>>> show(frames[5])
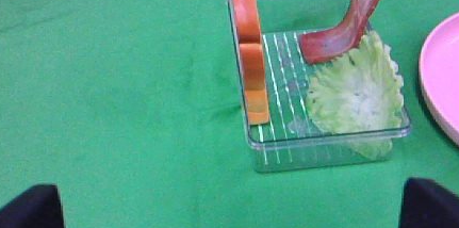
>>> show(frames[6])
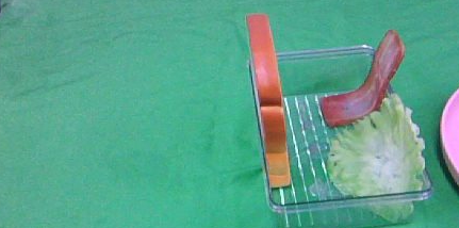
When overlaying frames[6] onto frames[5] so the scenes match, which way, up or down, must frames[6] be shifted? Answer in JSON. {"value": "up"}
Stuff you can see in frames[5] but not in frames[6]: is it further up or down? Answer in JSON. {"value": "down"}
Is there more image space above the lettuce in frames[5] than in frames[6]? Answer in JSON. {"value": "no"}
